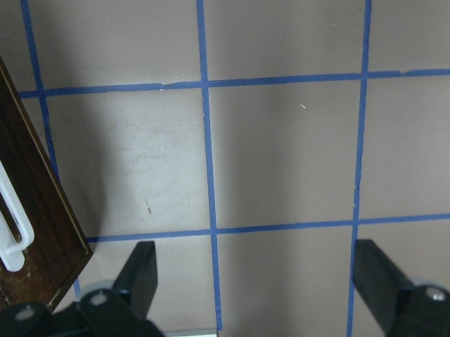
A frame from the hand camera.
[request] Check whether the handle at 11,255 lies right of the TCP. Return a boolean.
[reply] false
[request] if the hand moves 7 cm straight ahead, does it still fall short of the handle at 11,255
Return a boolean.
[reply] true
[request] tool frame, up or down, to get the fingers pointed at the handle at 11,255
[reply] down
